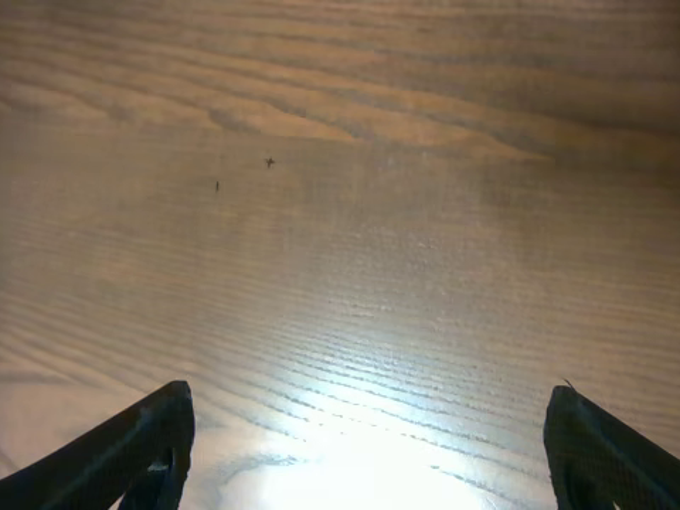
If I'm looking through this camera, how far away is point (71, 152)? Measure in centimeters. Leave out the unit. 33.3
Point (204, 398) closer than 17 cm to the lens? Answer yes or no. no
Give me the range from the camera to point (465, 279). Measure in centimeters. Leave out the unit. 24.5
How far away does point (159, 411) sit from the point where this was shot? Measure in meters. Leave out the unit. 0.082
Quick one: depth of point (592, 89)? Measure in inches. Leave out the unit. 9.0
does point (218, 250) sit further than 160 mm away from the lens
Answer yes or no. yes
